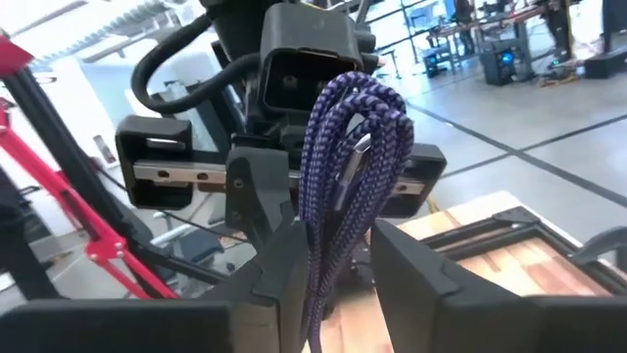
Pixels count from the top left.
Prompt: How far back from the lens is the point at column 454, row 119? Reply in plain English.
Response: Looks like 3.94 m.

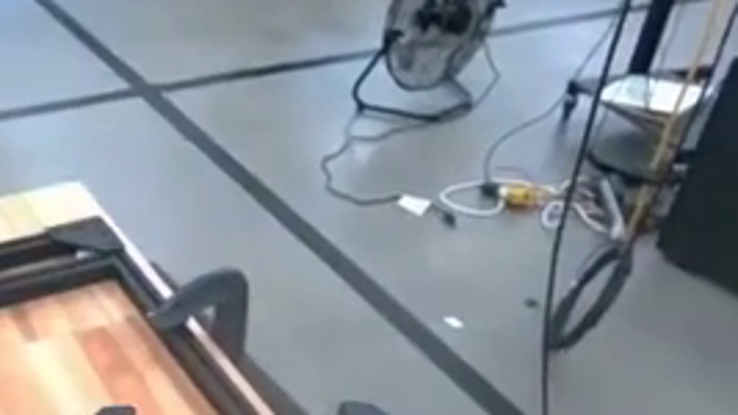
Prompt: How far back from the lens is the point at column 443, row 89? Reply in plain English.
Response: Looks like 3.48 m.

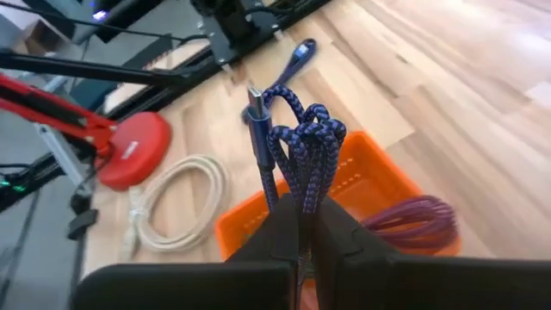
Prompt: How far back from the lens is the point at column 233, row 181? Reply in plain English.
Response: Looks like 0.36 m.

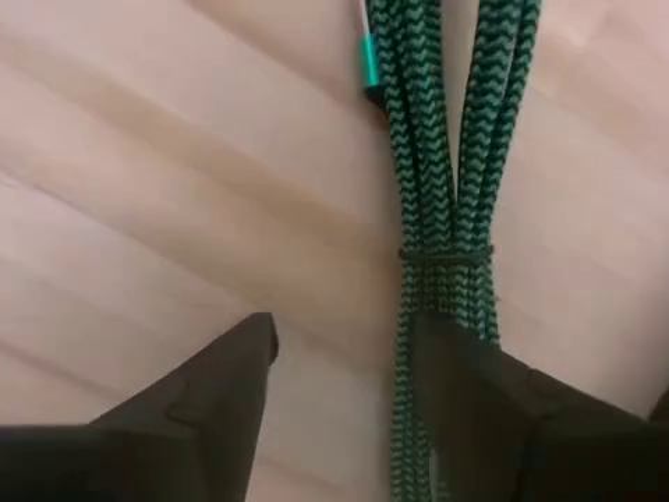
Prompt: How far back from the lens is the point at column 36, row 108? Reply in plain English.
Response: Looks like 0.08 m.

